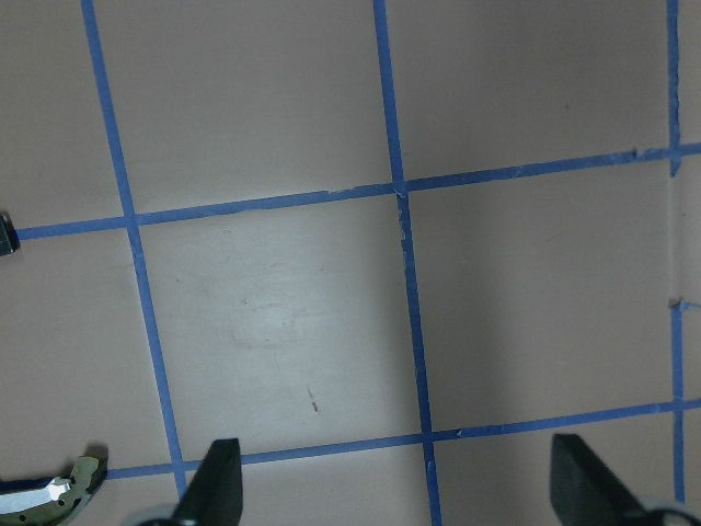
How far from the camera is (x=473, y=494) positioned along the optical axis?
49.8cm

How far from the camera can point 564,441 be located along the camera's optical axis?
0.140 meters

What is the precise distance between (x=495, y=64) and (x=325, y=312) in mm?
262

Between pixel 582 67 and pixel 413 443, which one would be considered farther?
pixel 413 443

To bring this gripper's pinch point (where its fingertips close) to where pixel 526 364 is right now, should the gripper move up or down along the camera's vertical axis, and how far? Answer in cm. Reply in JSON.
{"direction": "down", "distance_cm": 3.6}

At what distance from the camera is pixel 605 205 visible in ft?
1.481

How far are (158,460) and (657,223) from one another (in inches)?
20.25

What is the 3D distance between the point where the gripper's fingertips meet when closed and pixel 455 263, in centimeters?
31.5

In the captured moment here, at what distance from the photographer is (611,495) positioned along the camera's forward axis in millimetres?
112

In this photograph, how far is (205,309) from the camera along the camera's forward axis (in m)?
0.464

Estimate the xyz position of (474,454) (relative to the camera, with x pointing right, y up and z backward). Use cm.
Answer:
(11.7, -18.3, -49.1)

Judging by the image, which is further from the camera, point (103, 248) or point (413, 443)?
point (413, 443)

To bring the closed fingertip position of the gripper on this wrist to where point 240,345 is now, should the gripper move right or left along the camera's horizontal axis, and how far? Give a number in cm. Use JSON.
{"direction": "left", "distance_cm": 11.7}

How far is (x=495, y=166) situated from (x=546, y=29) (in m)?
0.119

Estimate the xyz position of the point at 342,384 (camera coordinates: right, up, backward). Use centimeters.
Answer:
(-1.0, -11.2, -47.8)

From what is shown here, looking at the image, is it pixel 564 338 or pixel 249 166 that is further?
pixel 564 338

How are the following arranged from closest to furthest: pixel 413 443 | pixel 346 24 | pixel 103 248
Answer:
pixel 346 24 → pixel 103 248 → pixel 413 443

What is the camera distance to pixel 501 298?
465mm

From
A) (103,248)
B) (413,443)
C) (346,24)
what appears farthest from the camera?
(413,443)

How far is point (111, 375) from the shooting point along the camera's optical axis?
47.4 cm

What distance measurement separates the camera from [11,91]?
0.430m

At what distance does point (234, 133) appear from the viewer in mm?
438

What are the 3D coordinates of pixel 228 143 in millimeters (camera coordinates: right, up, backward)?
(-108, 106, -439)

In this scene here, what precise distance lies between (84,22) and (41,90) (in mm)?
69

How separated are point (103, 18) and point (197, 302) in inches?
9.94

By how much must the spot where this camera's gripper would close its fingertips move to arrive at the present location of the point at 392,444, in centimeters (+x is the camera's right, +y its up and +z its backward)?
(2.5, -11.5, -32.8)

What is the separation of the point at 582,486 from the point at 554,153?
14.67 inches
